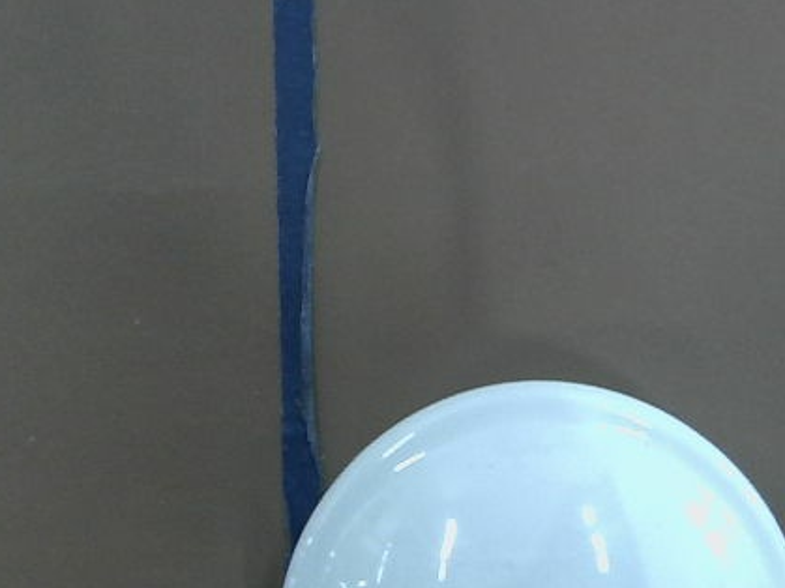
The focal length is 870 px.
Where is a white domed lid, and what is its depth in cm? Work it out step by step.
Location: (527, 523)
Edges: (308, 525), (776, 525)
Size in pixels = 776 - 308 = 468 px
Actual size ≈ 10.2 cm
Depth = focal length · actual size / size in pixels = 870 · 10.2 / 468 = 19.0 cm
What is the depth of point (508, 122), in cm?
19.8
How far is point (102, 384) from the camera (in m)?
0.199
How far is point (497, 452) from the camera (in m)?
0.189
